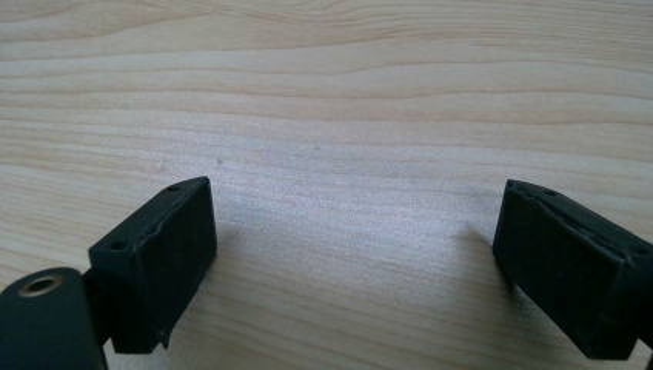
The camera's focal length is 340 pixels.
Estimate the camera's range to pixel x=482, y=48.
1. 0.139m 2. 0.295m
1.
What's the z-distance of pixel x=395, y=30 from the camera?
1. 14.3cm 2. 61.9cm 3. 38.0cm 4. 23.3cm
1.
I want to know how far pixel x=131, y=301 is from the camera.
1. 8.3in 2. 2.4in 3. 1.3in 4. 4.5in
2.
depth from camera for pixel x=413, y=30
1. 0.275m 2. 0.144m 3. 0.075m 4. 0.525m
2.
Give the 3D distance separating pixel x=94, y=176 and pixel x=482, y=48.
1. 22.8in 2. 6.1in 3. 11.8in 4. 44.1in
2.
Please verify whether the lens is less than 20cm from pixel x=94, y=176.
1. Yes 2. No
1.
